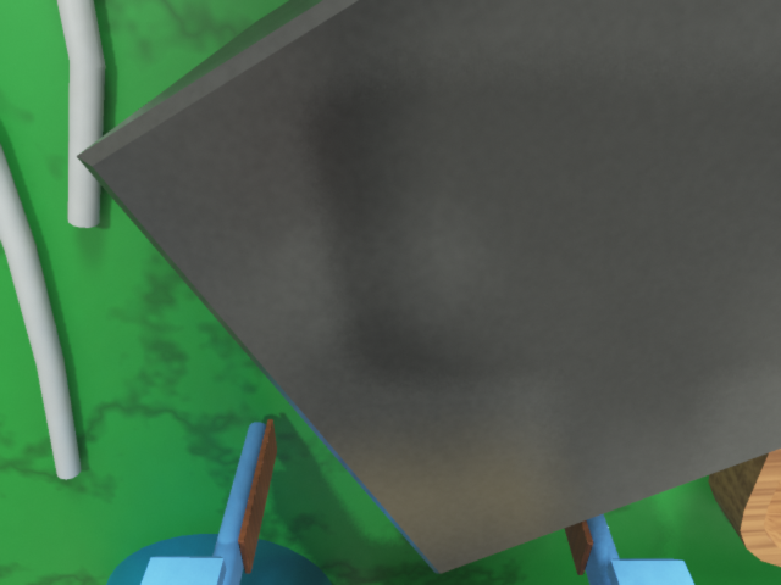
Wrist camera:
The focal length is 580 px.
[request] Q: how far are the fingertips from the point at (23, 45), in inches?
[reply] 5.1
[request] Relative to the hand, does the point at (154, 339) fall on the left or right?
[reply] left
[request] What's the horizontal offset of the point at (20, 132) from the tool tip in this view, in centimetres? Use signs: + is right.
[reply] -8.6
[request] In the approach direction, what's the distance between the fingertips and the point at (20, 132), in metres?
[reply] 0.007
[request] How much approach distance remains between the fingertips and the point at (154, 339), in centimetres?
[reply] 0.6
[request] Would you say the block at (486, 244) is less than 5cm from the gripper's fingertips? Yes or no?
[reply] no
